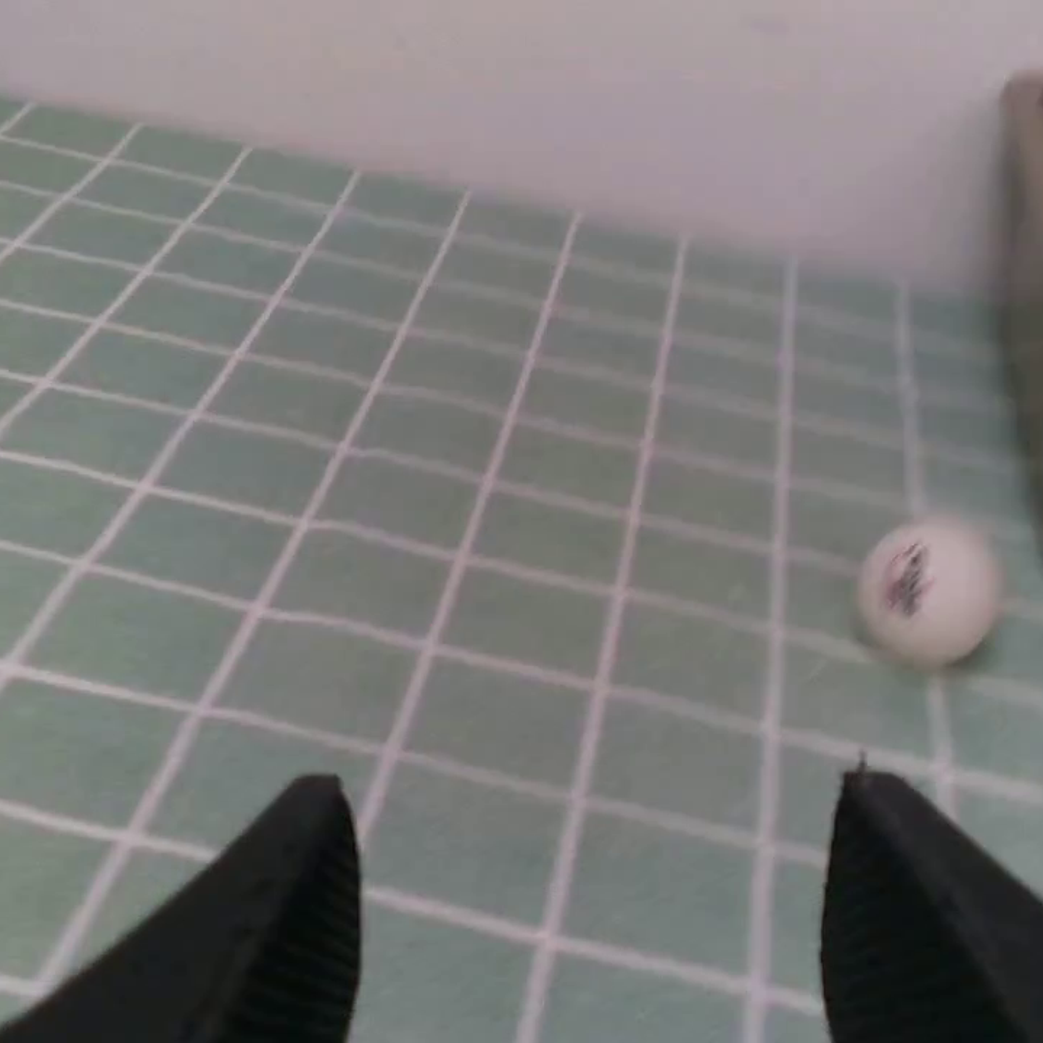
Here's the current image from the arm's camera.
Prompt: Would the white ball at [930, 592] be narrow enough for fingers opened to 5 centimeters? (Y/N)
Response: Y

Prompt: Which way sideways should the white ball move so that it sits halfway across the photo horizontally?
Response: left

